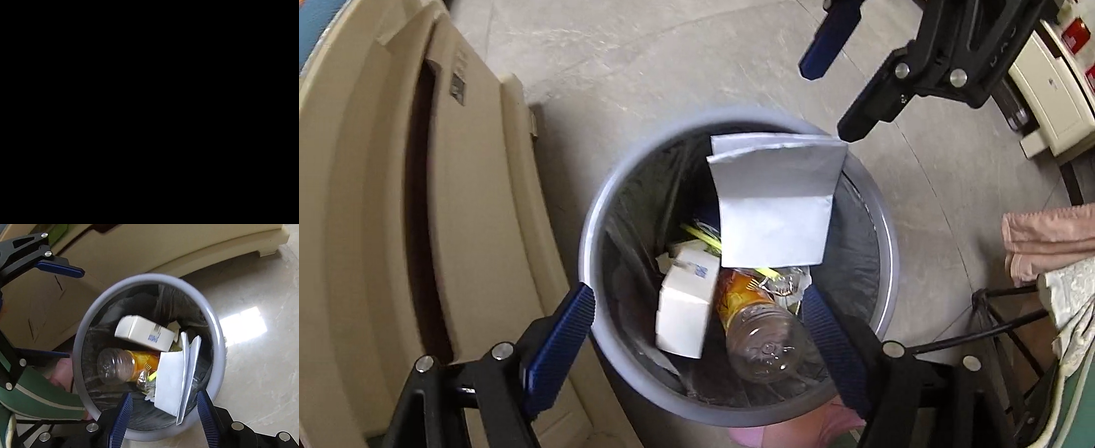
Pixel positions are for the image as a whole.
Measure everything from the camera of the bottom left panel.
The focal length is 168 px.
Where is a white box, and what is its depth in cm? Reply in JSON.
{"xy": [144, 334], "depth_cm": 27.0}
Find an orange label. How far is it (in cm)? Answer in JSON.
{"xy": [139, 360], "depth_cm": 29.4}
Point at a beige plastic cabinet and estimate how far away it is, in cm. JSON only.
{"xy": [176, 232], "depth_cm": 27.0}
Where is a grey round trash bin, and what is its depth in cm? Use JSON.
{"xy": [219, 343], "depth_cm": 16.6}
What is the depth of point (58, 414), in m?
0.299
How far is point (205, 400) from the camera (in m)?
0.101
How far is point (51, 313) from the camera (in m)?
0.530
